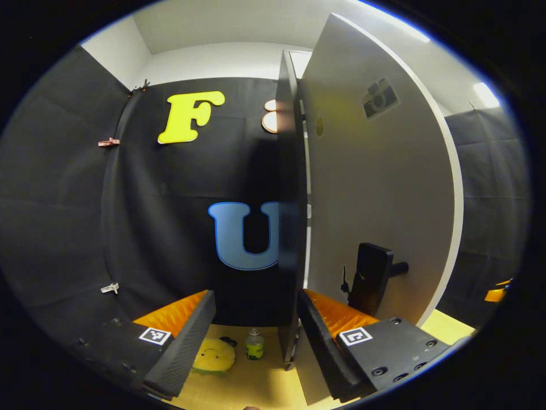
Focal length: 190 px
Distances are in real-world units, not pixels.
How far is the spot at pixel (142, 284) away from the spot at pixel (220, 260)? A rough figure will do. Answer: Estimated: 400 millimetres.
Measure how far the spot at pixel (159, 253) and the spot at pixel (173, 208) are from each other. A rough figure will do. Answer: The distance is about 225 millimetres.
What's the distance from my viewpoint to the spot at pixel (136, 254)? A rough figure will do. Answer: About 579 millimetres from the camera.
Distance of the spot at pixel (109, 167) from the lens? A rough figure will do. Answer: 536 millimetres from the camera.
